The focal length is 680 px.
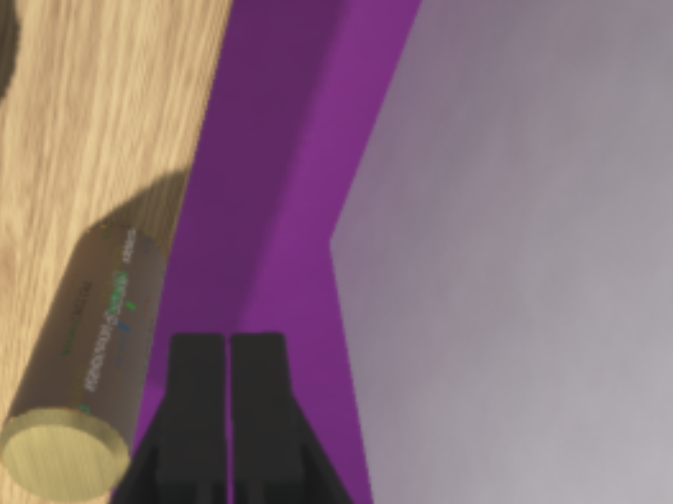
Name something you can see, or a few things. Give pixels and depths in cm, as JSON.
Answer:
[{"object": "can", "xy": [85, 369], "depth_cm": 27.2}]

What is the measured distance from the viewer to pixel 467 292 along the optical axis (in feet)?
2.619

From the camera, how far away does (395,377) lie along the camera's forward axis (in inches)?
37.36

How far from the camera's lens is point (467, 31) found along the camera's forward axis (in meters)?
0.928

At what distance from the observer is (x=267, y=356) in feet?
0.401

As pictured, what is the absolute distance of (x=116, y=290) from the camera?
1.032 feet
